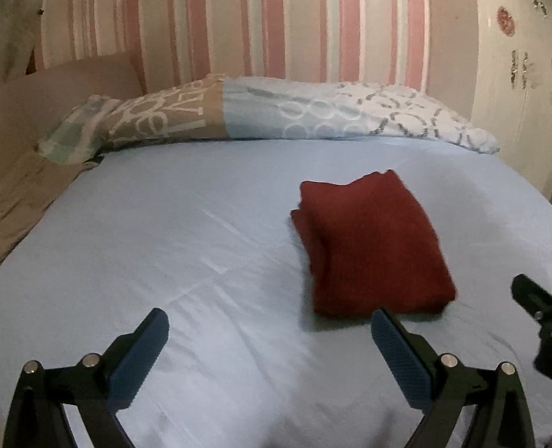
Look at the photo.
**Question:** What's the camera depth reading for the dark red knitted garment at (369, 245)?
**Answer:** 11.8in

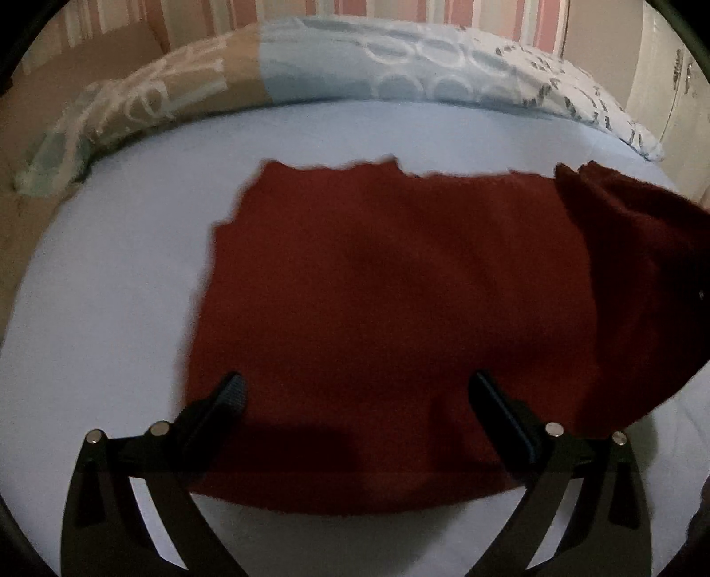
**Question:** What's the camera depth reading for the patterned pillow at (400, 76)?
**Answer:** 14.3in

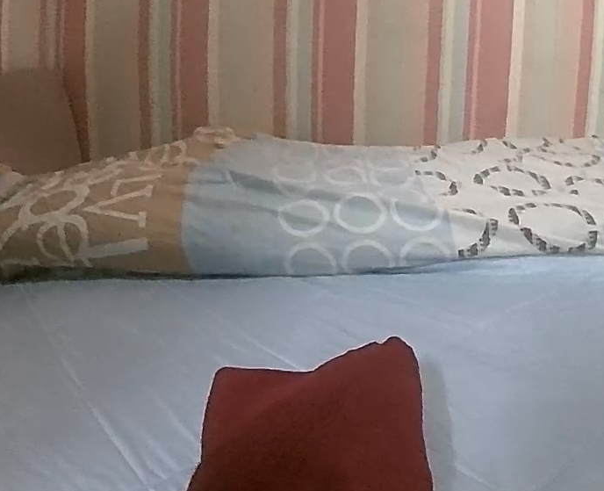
**Question:** What's the camera depth reading for the folded dark red garment at (322, 472)?
**Answer:** 14.8in

